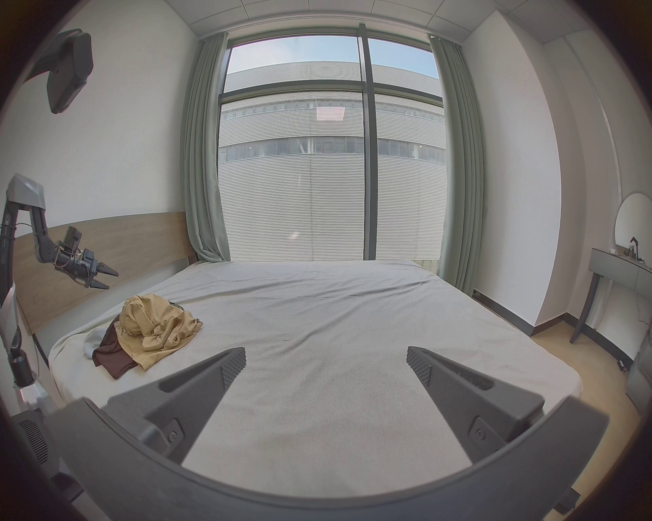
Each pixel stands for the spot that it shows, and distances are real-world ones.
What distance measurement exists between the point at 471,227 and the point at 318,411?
173.4cm

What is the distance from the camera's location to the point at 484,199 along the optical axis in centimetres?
120.2

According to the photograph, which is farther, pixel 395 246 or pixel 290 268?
pixel 395 246

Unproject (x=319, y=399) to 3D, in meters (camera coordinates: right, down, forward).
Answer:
(-0.014, 0.307, 0.329)

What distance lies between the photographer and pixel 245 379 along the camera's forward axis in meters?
0.374

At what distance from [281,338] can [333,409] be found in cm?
29.2

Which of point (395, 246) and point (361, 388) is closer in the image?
point (361, 388)

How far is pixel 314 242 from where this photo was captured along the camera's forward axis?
1.581 m

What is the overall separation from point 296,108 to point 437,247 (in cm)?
180.7

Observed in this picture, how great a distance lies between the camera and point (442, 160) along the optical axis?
1280 mm

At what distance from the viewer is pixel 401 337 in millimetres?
516

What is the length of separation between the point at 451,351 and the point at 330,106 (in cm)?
190.0

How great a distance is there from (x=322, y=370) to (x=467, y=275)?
64.35 inches

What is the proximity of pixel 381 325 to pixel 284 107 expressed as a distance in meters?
1.851

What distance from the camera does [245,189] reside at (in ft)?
4.722

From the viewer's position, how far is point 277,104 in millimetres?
1259

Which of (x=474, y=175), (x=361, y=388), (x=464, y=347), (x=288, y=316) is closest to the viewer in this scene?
(x=361, y=388)

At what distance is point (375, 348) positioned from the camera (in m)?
0.480

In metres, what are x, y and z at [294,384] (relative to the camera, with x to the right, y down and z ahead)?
(-0.075, 0.300, 0.371)

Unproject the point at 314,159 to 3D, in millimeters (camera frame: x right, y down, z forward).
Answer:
(-98, -880, 1405)

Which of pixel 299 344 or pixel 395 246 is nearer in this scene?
pixel 299 344

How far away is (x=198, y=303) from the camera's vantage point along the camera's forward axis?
0.730 m

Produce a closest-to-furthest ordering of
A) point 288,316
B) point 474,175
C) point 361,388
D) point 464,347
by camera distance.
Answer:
1. point 361,388
2. point 464,347
3. point 288,316
4. point 474,175
